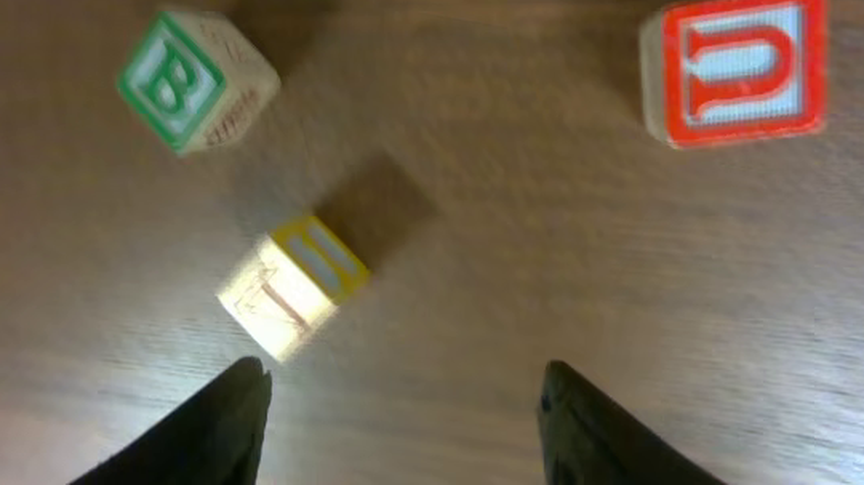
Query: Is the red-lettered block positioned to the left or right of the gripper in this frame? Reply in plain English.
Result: Hmm, right.
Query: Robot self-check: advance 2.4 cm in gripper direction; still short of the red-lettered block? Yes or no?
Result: yes
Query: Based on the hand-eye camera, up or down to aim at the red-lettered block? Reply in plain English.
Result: Direction: up.
